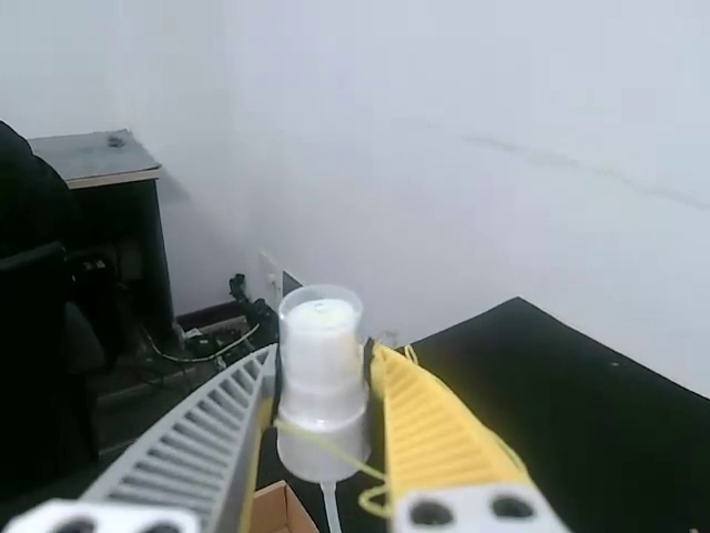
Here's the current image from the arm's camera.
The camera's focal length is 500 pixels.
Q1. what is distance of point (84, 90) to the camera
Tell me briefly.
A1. Point (84, 90) is at a depth of 151.5cm.

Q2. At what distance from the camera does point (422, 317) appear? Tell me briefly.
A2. The z-distance from the camera to point (422, 317) is 98.6cm.

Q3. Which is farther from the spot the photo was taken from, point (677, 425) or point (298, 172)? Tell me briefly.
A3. In this photo, of point (677, 425) and point (298, 172), the more distant one is point (298, 172).

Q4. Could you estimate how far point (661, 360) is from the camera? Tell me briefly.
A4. Point (661, 360) is at a depth of 60.9cm.

